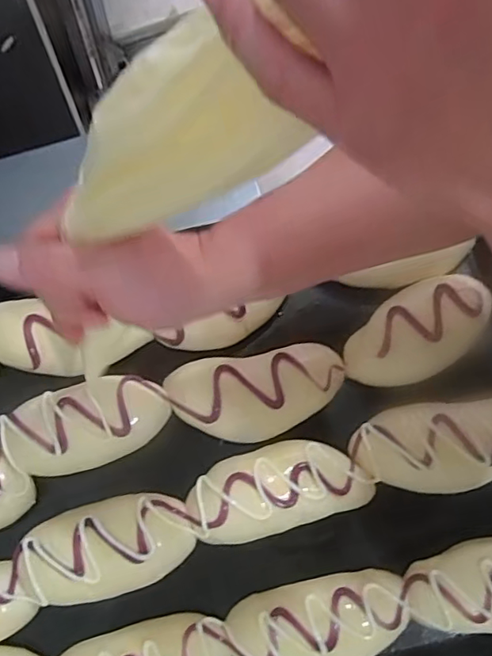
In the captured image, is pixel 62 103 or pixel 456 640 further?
pixel 62 103

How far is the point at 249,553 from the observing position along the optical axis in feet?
1.46

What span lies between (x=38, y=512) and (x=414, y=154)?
39.3cm

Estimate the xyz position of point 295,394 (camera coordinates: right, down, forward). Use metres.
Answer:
(0.040, 0.061, 0.449)

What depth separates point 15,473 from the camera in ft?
1.43

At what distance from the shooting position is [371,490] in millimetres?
439

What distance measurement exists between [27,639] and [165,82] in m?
0.40

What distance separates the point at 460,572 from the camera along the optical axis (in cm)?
39.5

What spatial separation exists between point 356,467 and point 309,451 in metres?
0.04

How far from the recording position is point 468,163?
0.18 metres

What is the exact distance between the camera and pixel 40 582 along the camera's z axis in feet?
1.30

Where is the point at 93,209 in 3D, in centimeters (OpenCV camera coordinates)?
(-7.4, -5.1, 28.3)

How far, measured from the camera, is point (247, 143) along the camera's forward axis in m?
0.24

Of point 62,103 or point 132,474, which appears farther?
point 62,103

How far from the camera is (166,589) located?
42.4 centimetres

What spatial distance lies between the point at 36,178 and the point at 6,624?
1.335 ft

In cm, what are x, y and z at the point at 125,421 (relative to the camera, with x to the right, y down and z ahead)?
(-9.7, 8.2, 43.9)

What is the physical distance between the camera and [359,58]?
180 millimetres

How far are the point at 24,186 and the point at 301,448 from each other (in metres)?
0.37

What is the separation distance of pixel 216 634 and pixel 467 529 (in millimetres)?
228
